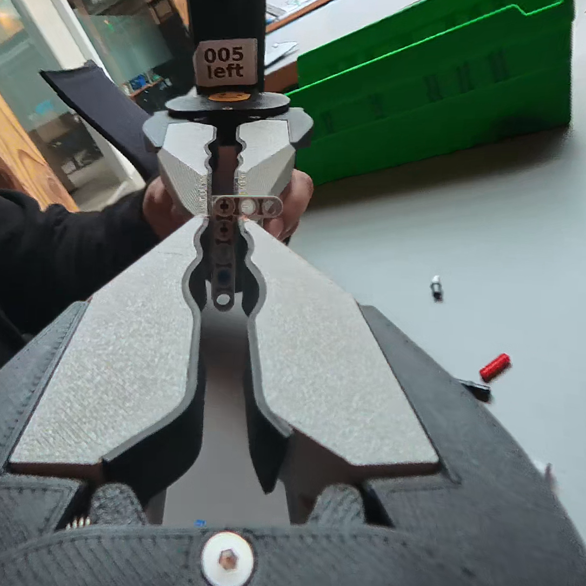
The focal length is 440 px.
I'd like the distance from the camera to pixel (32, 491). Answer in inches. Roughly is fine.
about 2 in

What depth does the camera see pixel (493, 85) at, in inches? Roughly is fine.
about 14 in

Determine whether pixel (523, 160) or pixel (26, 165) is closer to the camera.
pixel (523, 160)

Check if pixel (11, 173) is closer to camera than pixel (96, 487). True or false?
false

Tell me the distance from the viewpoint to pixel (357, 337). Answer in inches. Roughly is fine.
about 4 in

